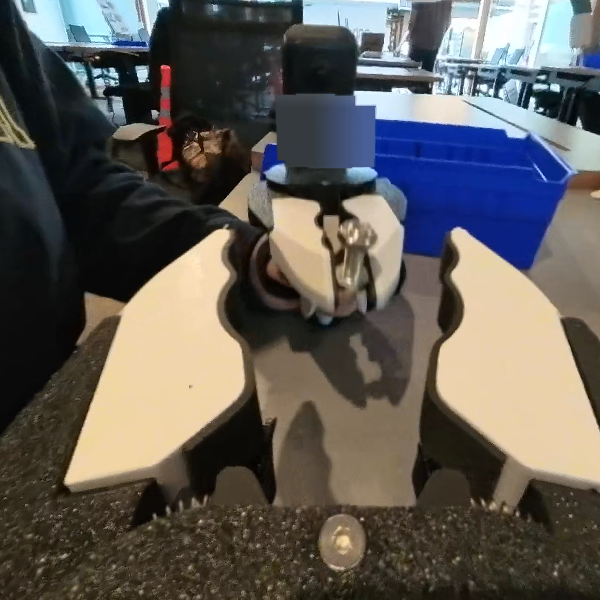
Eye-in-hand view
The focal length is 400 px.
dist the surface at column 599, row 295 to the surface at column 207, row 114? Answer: 137.6 cm
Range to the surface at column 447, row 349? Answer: 7.8 cm
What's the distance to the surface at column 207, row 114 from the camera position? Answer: 139.6 cm
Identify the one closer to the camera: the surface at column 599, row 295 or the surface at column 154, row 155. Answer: the surface at column 599, row 295
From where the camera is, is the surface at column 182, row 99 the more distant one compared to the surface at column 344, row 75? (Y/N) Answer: Y
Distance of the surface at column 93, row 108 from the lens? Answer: 34.2 cm
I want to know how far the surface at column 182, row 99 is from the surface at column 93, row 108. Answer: 119.1 cm
